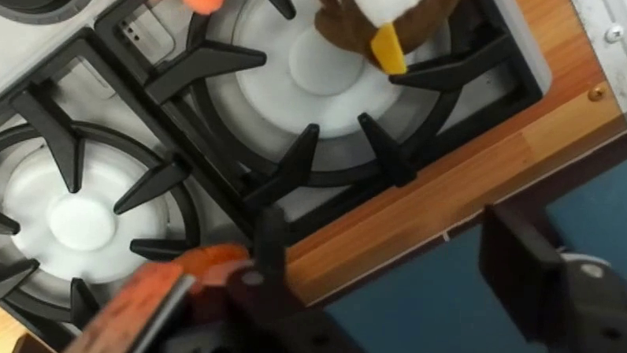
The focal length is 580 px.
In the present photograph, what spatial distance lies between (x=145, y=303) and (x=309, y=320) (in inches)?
1.33

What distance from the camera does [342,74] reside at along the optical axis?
24.4cm

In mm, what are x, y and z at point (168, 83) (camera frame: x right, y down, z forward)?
(-59, -38, 232)

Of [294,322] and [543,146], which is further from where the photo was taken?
[543,146]

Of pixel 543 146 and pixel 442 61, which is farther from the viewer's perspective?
pixel 543 146

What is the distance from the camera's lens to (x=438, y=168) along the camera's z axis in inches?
11.51

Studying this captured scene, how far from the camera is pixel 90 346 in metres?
0.099

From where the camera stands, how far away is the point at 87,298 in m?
0.287

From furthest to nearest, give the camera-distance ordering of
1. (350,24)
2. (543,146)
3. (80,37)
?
(543,146)
(80,37)
(350,24)

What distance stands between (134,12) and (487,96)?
0.155m

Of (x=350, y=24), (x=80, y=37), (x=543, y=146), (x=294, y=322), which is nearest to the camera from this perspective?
(x=294, y=322)

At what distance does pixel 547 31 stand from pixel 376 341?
155 millimetres

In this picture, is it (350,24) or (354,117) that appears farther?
(354,117)

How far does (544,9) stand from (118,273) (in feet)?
0.766

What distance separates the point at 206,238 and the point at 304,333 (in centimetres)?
19.6

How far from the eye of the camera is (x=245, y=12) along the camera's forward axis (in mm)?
230

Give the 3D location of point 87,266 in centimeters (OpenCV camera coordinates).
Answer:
(-11.2, 4.5, 28.3)

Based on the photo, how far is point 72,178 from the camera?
0.249 meters

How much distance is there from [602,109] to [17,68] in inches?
10.44

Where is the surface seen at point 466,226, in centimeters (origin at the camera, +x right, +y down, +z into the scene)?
(8.0, 2.6, 30.6)

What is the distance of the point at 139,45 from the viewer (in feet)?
0.788

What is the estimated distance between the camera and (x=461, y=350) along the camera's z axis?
0.219m

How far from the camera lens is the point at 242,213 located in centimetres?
26.9
